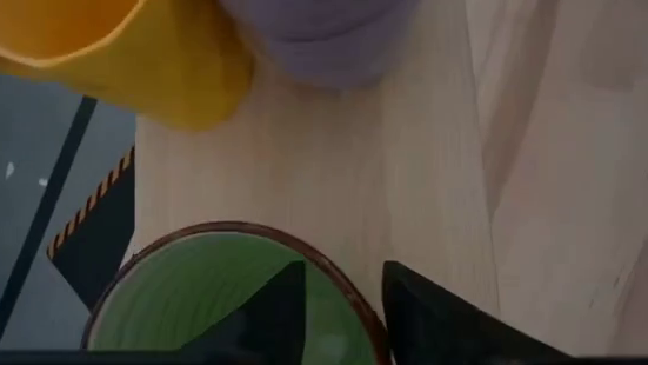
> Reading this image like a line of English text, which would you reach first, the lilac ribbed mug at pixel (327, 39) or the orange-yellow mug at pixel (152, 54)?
the orange-yellow mug
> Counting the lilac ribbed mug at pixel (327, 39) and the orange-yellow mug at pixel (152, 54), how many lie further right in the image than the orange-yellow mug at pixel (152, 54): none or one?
one
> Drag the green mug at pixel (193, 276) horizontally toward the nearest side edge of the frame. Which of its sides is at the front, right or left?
left
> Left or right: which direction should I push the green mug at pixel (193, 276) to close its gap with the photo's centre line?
right
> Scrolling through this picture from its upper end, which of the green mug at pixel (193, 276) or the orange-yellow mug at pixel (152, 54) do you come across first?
the orange-yellow mug
